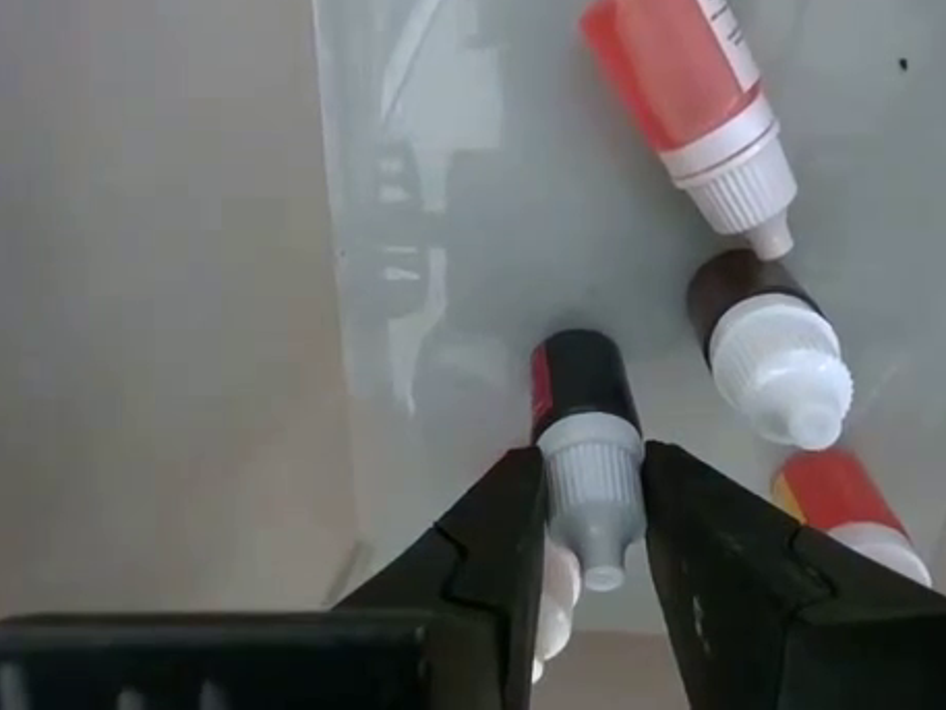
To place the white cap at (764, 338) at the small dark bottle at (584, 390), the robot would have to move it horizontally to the left in the image.
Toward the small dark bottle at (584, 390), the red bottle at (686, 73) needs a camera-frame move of 0.5 inches left, 1.7 inches down and 0.7 inches forward.
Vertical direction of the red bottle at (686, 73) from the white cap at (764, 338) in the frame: up
